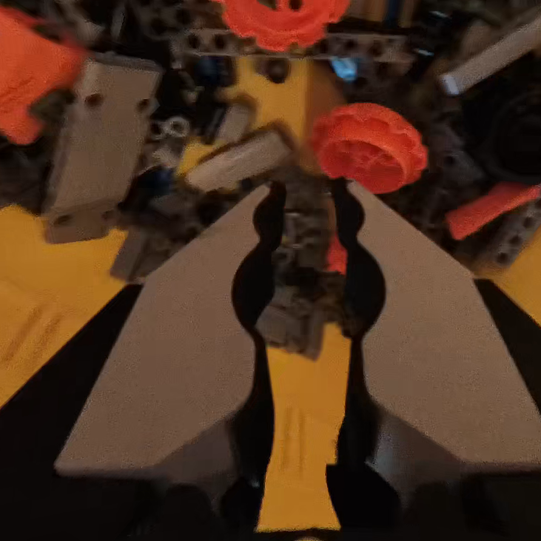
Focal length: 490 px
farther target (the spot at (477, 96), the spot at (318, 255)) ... the spot at (318, 255)
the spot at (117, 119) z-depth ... 6.0 inches
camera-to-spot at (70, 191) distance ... 6.6 inches
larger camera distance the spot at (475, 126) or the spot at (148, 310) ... the spot at (475, 126)
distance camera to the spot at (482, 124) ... 5.8 inches
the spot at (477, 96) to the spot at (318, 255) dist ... 3.3 inches
